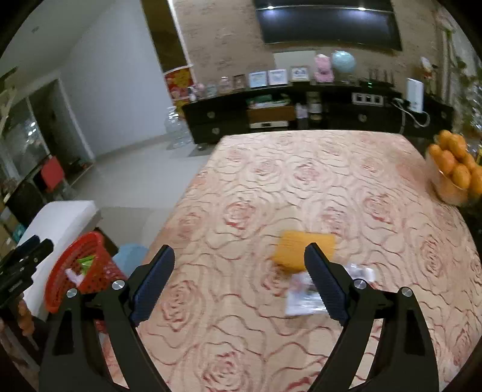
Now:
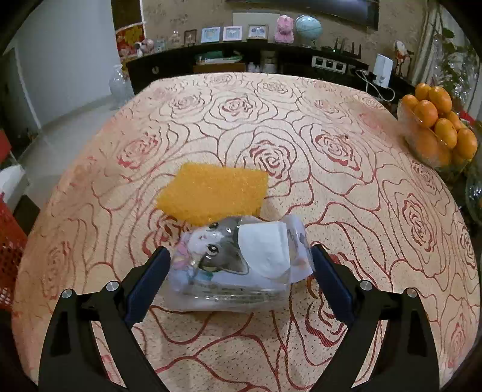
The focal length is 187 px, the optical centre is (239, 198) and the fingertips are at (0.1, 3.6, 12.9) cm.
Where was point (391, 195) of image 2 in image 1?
[414, 239]
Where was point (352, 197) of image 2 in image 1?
[386, 245]
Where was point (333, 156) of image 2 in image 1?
[375, 214]
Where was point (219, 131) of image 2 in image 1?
[299, 199]
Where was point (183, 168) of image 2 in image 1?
[283, 232]
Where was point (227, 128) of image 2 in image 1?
[304, 197]
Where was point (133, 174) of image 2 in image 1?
[242, 233]
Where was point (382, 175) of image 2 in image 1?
[409, 224]
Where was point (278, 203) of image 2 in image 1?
[341, 253]
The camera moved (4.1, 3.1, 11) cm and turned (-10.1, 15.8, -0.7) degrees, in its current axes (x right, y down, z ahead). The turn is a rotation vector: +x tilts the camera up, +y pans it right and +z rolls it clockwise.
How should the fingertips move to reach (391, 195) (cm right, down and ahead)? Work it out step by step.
Match in image 1: (414, 239)
Lens distortion: too large to triangulate
Estimated depth ≈ 15.9 cm
Right of the camera ≈ 17.3 cm
Down from the camera ≈ -0.4 cm
From the fingertips = (right, down, depth) - fingertips = (17.3, -0.4, 15.9) - (0.1, 3.6, 12.9) = (17.2, -4.0, 3.0) cm
Between the fingers? no
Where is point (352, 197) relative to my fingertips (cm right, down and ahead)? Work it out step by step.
Match in image 1: (386, 245)
Lens distortion: too large to triangulate
Estimated depth ≈ 15.9 cm
Right of the camera ≈ 11.2 cm
Down from the camera ≈ -0.1 cm
From the fingertips = (right, down, depth) - fingertips = (11.2, -0.1, 15.9) - (0.1, 3.6, 12.9) = (11.1, -3.7, 3.0) cm
Between the fingers? no
